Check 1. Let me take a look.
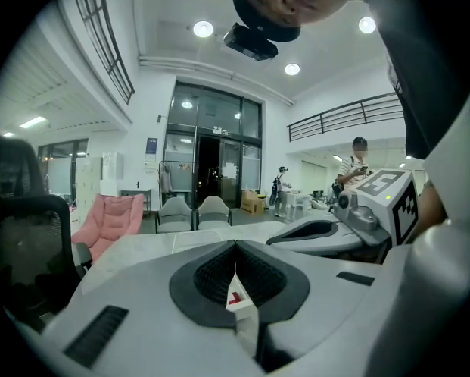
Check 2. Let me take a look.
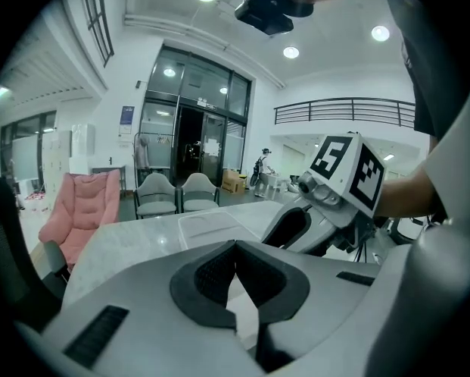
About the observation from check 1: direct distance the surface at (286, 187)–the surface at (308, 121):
3.25 meters
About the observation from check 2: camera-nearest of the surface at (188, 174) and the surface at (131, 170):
the surface at (131, 170)
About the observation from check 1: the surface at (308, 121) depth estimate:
4.27 meters
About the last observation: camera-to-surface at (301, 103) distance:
3.65 meters
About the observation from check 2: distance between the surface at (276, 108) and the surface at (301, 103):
1.18 meters
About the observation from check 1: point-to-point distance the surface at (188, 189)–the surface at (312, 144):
5.38 meters
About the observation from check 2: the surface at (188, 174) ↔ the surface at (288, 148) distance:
5.01 meters
